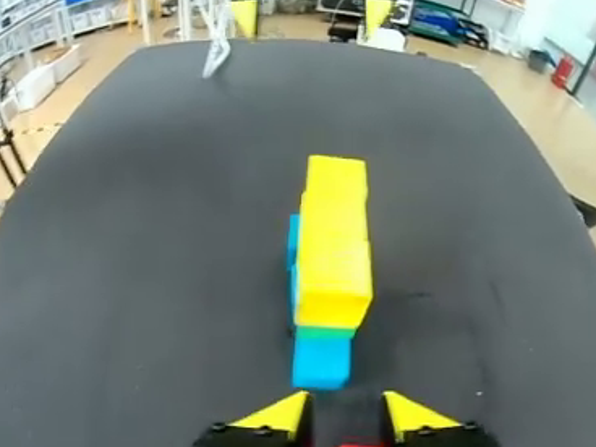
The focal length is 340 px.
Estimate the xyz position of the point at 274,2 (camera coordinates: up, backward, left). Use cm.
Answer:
(265.6, -348.4, 39.7)

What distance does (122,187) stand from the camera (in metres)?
0.30

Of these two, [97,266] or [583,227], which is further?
[583,227]

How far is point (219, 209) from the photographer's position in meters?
0.28

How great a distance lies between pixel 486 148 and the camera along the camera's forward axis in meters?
0.38

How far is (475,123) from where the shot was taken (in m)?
0.42

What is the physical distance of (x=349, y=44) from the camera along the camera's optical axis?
58.5cm

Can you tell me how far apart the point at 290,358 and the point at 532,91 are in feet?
12.73

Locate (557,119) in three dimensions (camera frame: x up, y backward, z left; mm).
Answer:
(1118, -2471, -2385)

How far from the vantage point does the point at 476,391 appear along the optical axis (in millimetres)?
186

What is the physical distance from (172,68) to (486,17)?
4.70m

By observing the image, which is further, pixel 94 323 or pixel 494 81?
pixel 494 81

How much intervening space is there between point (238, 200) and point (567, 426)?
1.070 ft

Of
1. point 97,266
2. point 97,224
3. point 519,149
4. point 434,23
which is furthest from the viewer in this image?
point 434,23

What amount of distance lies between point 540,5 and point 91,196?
534.3cm

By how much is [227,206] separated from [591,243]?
0.40m

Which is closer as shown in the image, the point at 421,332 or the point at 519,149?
the point at 421,332

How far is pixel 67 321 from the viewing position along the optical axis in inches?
8.24

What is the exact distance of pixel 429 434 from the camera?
7.1 centimetres

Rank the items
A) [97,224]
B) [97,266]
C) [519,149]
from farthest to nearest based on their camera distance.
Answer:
[519,149] > [97,224] > [97,266]

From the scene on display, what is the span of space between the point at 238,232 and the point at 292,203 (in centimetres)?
5.4

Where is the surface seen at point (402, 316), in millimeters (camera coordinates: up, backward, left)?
(-65, -224, -72)

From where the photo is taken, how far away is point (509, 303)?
233 millimetres
